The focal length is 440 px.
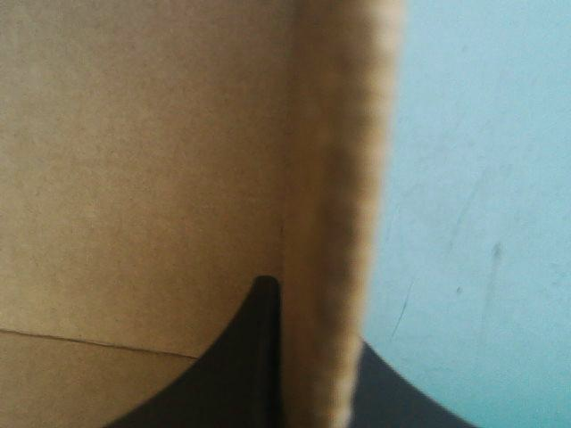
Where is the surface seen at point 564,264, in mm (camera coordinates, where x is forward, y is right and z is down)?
(261, 164, 42)

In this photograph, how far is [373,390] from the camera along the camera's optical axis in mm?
70

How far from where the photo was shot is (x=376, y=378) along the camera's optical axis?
0.241 ft

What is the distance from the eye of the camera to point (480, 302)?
0.266 m

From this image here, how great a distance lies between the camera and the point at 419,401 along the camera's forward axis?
67mm

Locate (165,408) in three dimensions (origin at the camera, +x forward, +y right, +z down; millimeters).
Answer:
(63, -17, 30)

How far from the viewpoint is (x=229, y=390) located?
68mm

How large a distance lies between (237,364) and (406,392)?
0.028 m

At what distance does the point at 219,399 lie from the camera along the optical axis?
0.066m

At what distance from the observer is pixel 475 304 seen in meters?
0.266

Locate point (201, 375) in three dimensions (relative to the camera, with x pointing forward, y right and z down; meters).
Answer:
(0.073, -0.014, 0.030)

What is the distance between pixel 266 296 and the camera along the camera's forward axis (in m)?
0.105

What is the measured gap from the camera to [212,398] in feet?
0.217
